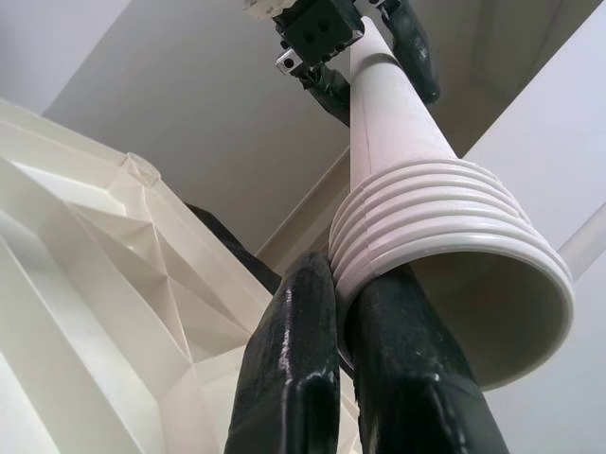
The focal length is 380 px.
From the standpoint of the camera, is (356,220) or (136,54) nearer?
(356,220)

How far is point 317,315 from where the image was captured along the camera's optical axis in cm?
6.1

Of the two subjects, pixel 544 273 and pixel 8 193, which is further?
pixel 8 193

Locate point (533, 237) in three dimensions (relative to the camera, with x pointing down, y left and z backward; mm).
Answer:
(3, -40, -66)

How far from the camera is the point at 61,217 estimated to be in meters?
0.280

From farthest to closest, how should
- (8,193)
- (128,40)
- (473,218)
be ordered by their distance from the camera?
(128,40), (8,193), (473,218)

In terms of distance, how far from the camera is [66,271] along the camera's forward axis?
10.07 inches

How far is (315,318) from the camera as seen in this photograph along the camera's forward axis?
2.41 inches

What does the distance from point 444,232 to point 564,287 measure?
2.5cm

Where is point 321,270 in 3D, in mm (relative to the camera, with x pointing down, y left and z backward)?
(9, -3, -71)

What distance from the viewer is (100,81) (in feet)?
2.749

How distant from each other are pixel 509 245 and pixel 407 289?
0.062 feet

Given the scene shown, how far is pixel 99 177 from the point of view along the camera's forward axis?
16.97 inches

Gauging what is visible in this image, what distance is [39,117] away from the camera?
15.04 inches

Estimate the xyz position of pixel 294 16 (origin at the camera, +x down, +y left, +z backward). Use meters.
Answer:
(-0.112, 0.005, -0.208)

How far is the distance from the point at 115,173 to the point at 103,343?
0.293 m

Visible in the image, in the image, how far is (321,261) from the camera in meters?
0.075

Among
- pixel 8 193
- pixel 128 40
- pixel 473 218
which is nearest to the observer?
pixel 473 218

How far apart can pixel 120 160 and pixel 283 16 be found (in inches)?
13.83

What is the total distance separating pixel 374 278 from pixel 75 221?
11.09 inches

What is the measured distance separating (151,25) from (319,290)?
3.021ft

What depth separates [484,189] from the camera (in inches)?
3.01

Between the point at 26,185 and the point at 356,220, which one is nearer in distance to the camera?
the point at 356,220
